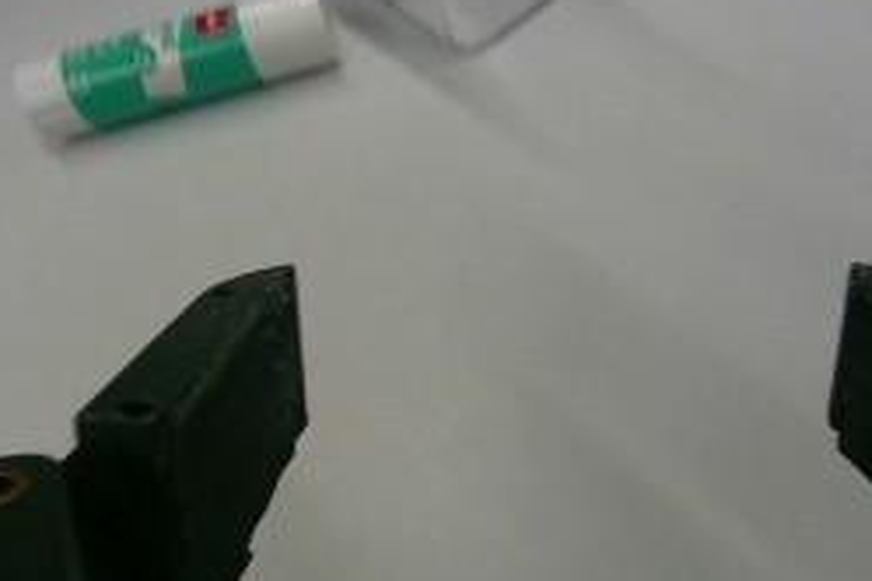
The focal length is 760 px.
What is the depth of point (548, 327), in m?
0.196
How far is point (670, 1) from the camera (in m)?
0.250
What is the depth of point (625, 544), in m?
0.167
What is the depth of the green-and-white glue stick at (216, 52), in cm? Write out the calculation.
Real size ≈ 9.5 cm
Edges: (25, 106), (328, 22)
Size in pixels = √((328 − 25)² + (106 − 22)²) = 314 px
Distance from the camera = focal length × real size / size in pixels = 760 × 9.5 / 314 = 23.0 cm
